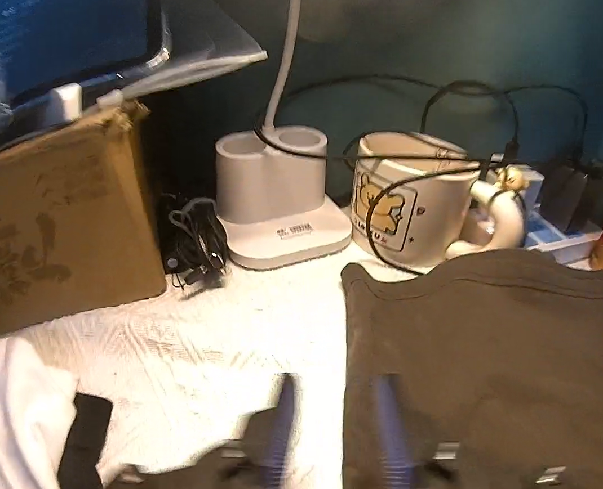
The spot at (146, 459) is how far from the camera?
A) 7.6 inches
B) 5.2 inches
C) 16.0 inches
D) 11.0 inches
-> B)
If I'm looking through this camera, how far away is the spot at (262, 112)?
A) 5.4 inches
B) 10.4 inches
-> B)
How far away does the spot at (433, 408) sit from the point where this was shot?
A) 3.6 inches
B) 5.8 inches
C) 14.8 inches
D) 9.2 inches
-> B)
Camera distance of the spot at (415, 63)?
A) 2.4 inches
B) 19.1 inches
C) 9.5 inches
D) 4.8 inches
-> C)
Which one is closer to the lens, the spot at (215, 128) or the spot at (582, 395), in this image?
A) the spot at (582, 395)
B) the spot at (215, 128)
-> A)
